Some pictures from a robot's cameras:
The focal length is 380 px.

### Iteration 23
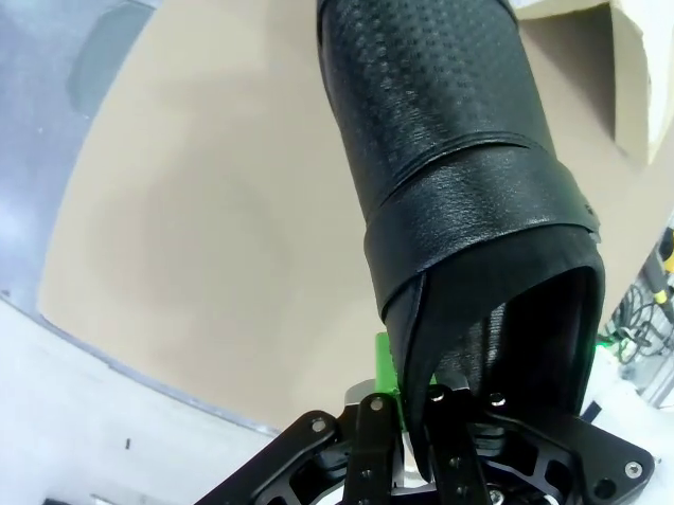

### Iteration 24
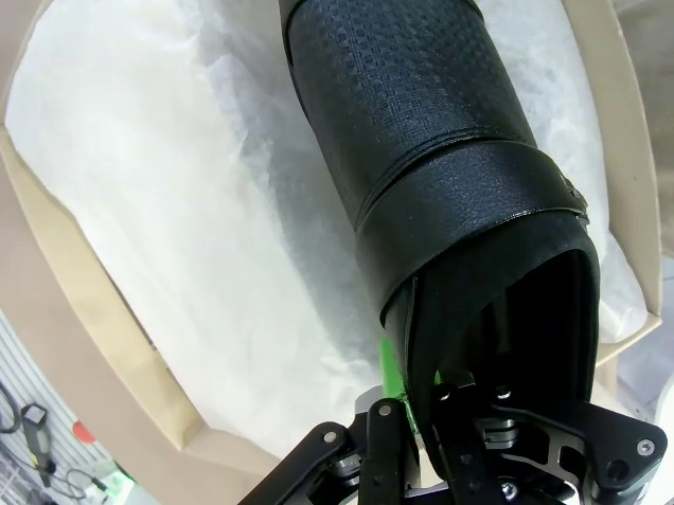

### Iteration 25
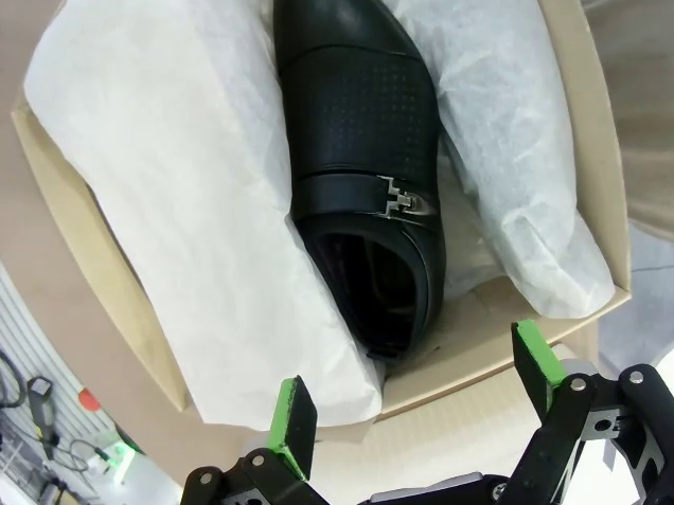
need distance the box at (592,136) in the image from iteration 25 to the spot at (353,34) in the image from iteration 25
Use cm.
16.9 centimetres.

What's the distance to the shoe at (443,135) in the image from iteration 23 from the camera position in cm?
9.7 centimetres.

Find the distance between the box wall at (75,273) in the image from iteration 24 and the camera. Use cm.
26.1 centimetres.

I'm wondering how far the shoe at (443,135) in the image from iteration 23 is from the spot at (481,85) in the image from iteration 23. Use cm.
2.1 centimetres.

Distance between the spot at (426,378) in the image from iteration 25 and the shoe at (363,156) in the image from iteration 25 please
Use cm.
15.9 centimetres.

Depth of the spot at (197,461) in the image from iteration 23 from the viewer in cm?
161.1 centimetres.

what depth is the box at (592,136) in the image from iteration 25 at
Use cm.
21.0 centimetres.

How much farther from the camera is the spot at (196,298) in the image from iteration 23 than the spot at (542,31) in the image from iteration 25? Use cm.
13.2 centimetres.

